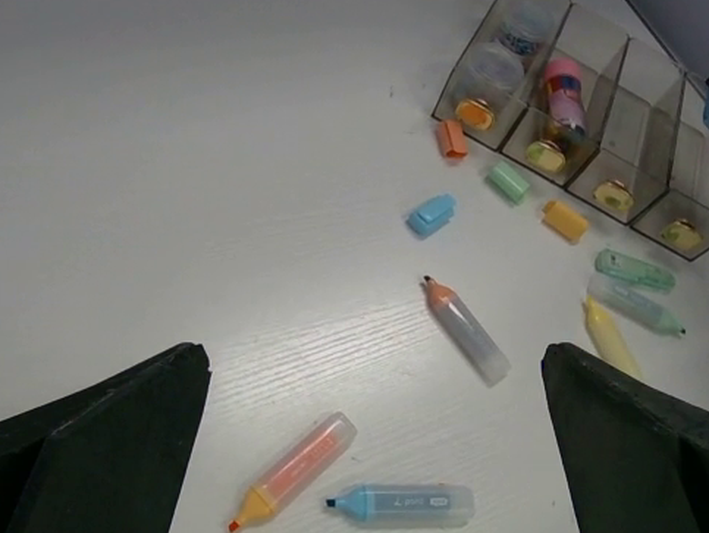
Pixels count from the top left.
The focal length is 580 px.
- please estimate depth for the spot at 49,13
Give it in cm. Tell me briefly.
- 53.3 centimeters from the camera.
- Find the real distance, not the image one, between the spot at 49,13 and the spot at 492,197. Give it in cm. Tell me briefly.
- The distance is about 43.3 centimeters.
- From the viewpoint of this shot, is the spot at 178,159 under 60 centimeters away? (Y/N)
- Y
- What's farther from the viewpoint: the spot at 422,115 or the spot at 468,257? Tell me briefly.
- I'd go with the spot at 422,115.
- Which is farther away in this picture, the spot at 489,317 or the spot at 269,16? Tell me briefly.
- The spot at 269,16 is the more distant one.
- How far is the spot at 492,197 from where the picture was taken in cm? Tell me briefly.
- That's 55.6 centimeters.
